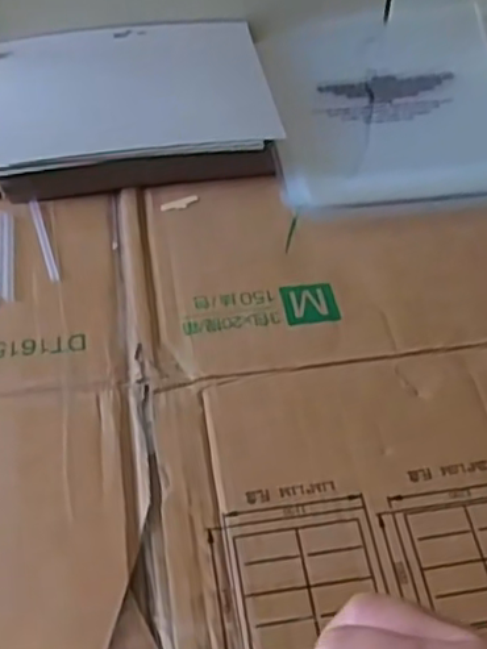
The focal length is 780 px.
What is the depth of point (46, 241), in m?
0.517
